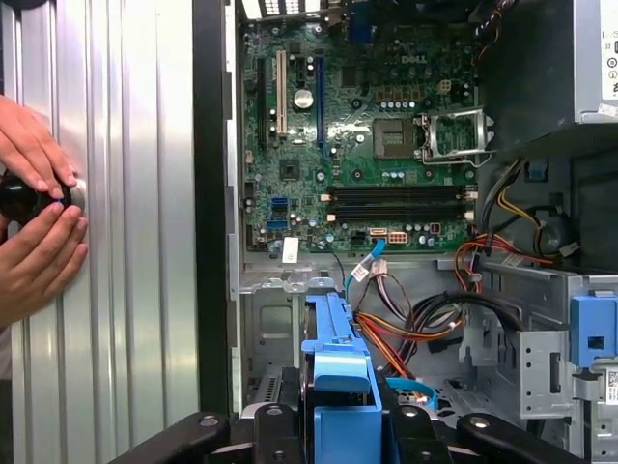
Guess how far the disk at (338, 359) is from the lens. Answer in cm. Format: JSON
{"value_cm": 12.8}
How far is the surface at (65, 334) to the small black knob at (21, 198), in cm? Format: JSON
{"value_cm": 15.7}
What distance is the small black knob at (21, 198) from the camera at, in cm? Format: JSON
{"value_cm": 37.3}
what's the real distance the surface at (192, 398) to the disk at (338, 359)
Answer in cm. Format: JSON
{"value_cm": 35.8}
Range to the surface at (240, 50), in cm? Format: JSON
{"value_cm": 39.8}
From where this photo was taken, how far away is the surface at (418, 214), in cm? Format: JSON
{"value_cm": 39.5}
